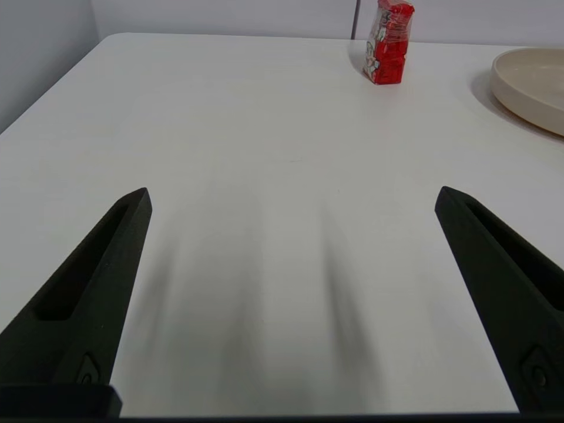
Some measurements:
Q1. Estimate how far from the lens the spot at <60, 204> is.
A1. 27.6 centimetres.

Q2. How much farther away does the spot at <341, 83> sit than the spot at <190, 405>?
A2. 29.0 centimetres.

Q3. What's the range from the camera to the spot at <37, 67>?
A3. 42.8 centimetres.

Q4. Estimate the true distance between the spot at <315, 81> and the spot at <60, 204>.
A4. 31.7 centimetres.

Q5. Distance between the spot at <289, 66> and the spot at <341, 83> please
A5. 7.9 centimetres.

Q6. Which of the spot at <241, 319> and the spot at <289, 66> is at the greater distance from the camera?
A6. The spot at <289, 66>.

